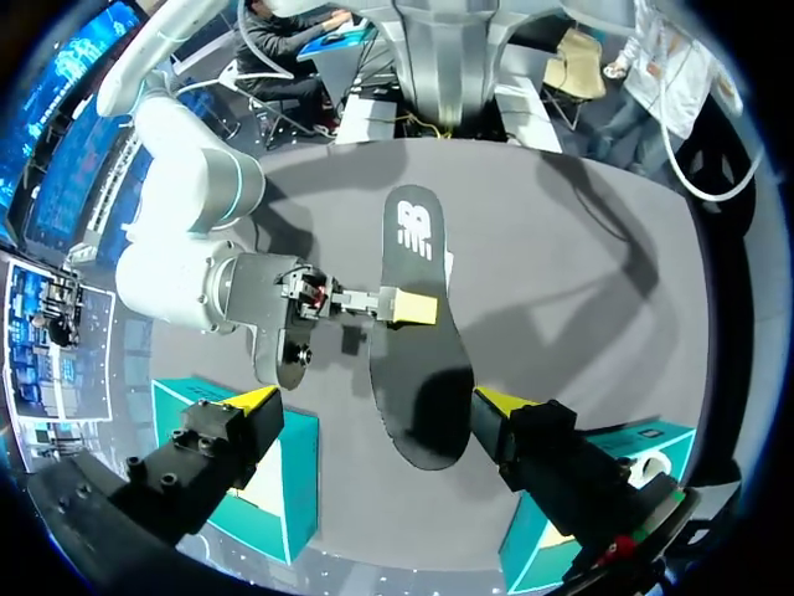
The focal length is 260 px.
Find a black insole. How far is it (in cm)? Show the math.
Position in the image: (419, 366)
Edges: (371, 337), (452, 322)
Span in the image = √((452 - 371)² + (337 - 322)²) = 82 px
Actual span ≈ 7.1 cm
Distance from the camera = focal length × actual span / span in the image = 260 × 7.1 / 82 = 22.5 cm
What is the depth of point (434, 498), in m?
0.378
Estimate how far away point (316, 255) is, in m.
0.508
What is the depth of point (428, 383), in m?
0.210
